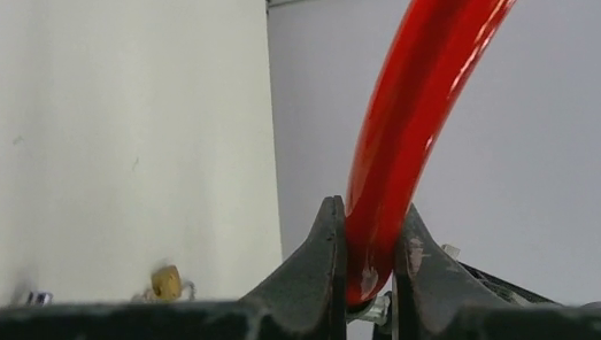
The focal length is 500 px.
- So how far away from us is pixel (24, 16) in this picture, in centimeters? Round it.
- Close to 45 cm.
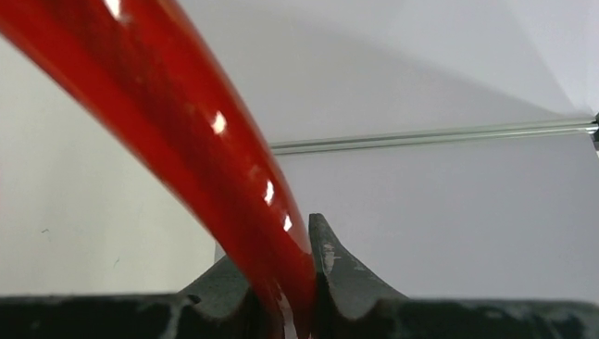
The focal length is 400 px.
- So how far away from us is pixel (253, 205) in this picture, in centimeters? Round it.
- Close to 7 cm.
